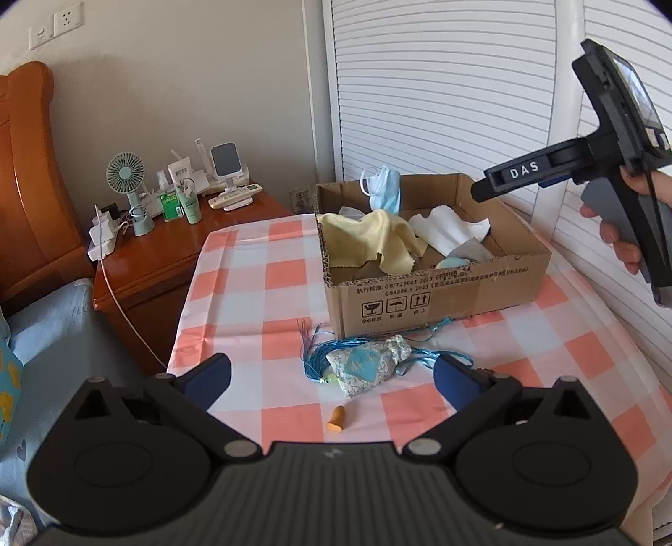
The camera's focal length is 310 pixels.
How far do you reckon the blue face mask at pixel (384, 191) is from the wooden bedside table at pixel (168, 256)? 45.6 cm
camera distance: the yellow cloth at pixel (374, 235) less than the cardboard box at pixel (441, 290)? no
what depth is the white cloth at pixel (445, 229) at 42.7 cm
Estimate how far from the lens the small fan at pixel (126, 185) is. 61.2 cm
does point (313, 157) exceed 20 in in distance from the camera yes
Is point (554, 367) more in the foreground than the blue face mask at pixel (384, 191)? yes
